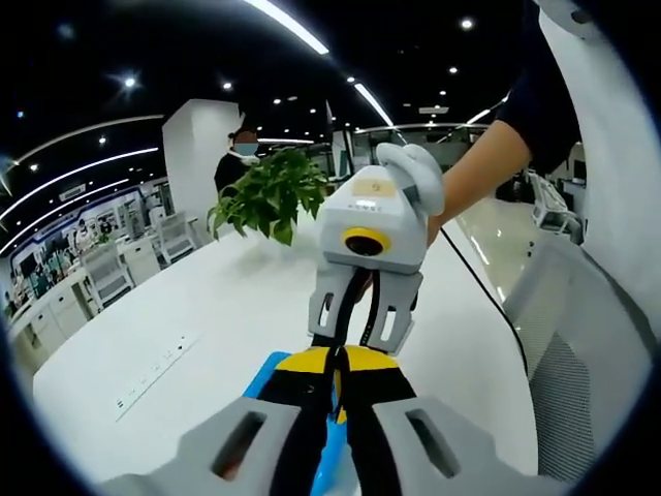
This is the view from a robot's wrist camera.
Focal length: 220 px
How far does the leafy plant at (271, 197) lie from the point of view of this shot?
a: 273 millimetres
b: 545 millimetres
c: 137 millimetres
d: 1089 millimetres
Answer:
b
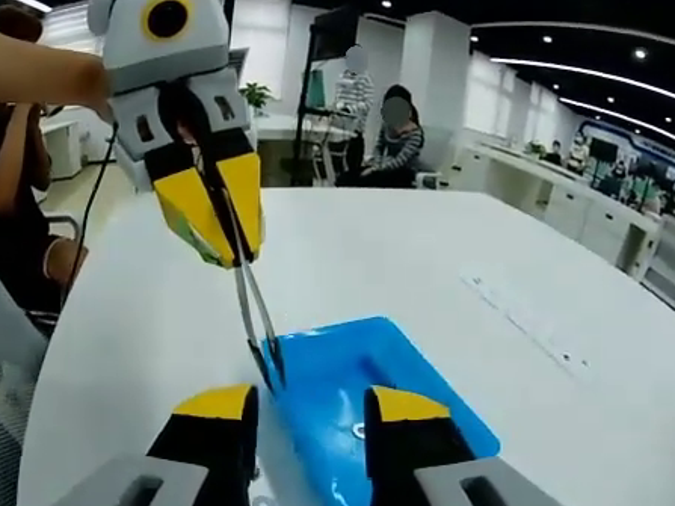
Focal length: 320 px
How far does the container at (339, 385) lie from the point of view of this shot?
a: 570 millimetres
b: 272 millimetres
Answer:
b
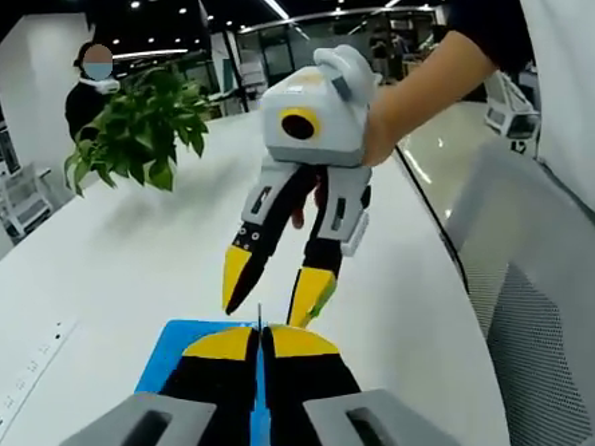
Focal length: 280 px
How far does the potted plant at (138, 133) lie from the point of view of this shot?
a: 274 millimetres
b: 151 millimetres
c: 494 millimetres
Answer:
c
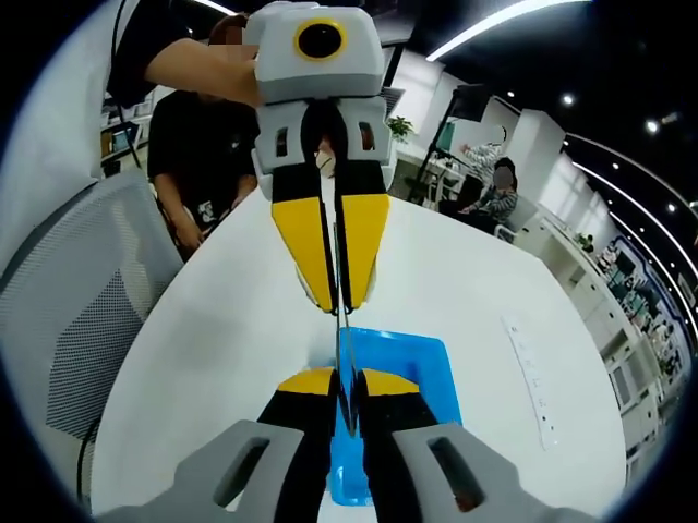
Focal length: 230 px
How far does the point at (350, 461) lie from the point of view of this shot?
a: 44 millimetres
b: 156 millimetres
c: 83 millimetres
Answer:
b
